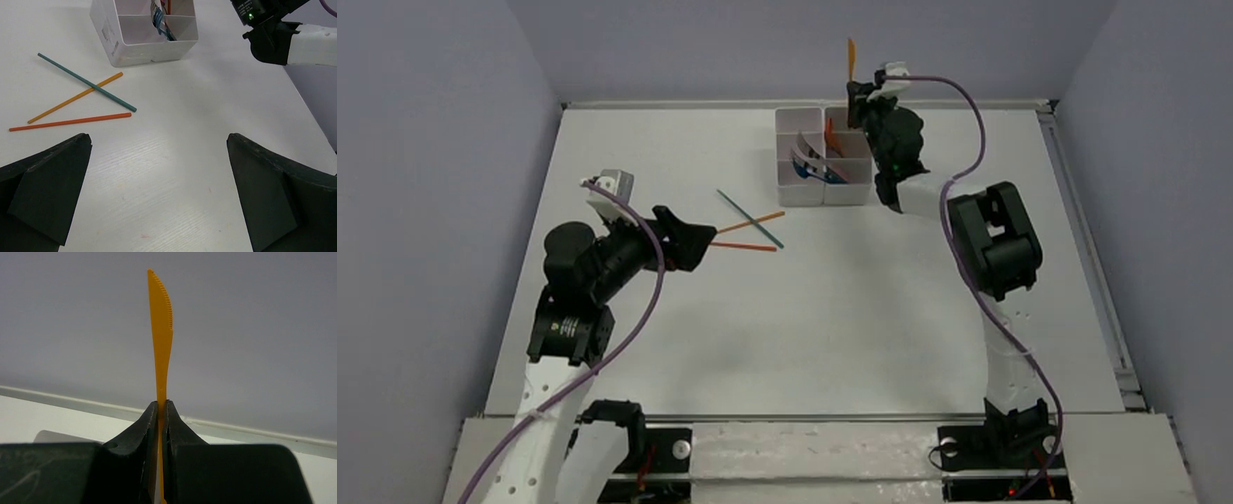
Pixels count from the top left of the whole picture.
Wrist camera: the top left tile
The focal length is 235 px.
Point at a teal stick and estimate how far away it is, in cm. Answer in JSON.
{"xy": [88, 83], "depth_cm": 40.7}
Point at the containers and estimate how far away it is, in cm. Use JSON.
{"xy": [118, 43], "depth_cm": 40.7}
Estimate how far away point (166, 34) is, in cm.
43.6
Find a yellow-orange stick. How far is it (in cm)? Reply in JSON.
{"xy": [64, 104], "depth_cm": 37.8}
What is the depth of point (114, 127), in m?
0.40
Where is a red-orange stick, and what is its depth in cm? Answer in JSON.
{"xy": [70, 122], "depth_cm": 36.9}
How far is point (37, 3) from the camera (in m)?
0.43
